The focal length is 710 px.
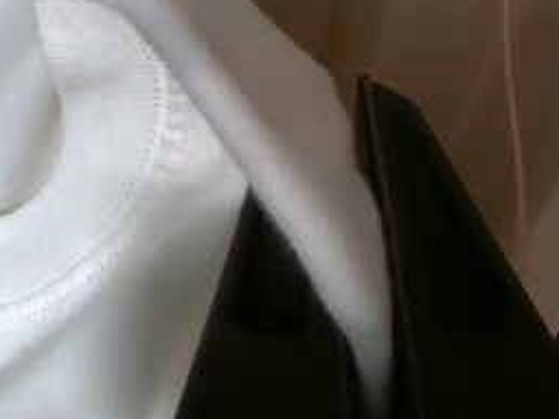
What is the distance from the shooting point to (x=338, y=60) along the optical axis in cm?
74.7

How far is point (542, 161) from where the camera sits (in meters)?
0.670

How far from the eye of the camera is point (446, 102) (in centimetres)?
69.0

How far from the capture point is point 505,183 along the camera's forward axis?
707 millimetres

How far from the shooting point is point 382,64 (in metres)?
0.697
